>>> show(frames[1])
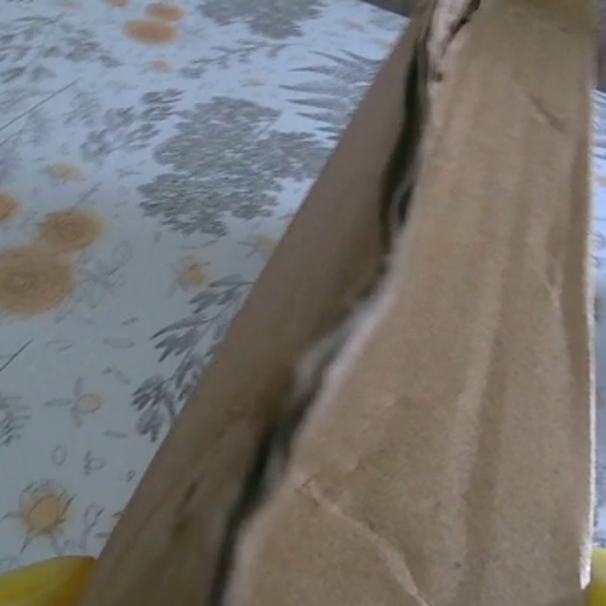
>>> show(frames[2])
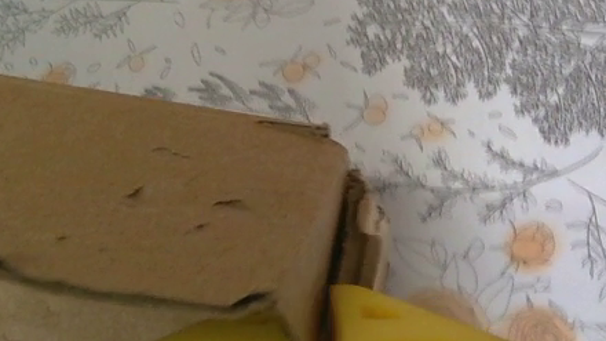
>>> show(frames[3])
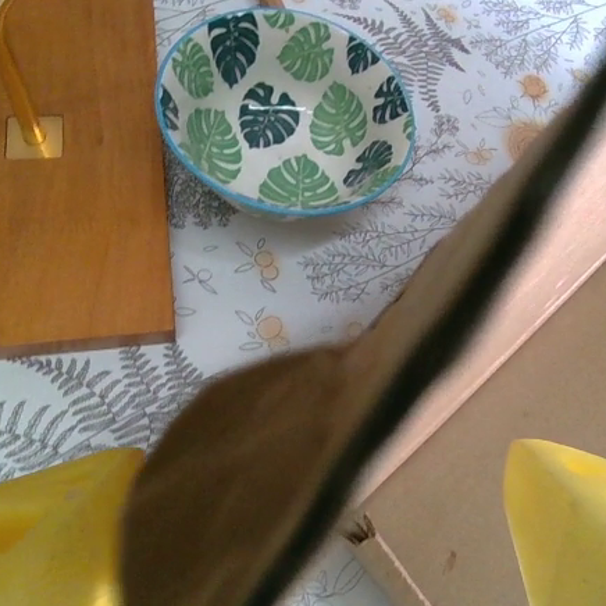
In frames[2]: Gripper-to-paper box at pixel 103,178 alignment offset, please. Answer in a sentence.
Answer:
Move the gripper 3.8 cm to the left and 2.0 cm up.
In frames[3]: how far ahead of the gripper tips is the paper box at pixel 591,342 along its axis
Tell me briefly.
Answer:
The paper box at pixel 591,342: 18.2 cm.
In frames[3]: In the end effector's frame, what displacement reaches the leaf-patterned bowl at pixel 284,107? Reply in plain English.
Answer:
Looks like 2.2 cm to the left, 2.3 cm up and 24.6 cm forward.
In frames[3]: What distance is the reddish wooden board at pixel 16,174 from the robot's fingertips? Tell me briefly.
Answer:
Roughly 22.8 cm.
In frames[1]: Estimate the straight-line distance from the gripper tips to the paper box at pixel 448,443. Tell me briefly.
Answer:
About 2.6 cm straight-line.
